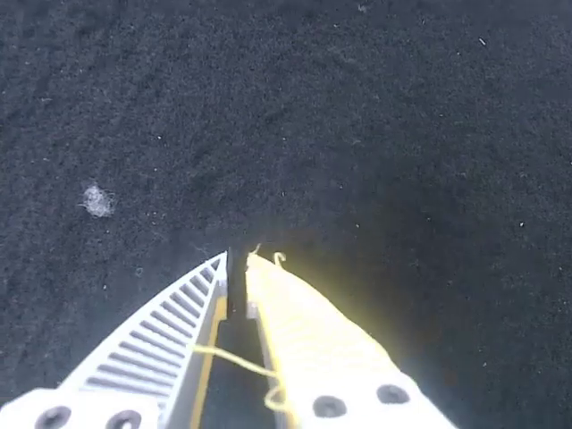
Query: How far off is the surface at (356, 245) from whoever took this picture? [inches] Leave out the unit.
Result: 6.7
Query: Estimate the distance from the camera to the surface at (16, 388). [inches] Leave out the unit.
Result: 5.3
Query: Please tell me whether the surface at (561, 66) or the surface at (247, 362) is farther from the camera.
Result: surface at (561, 66)
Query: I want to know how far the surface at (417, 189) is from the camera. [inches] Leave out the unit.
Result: 7.2
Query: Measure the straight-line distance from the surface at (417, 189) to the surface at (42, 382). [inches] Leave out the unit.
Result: 6.5
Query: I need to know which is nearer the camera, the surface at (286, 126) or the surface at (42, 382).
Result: surface at (42, 382)
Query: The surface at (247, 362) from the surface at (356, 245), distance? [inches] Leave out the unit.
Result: 2.5
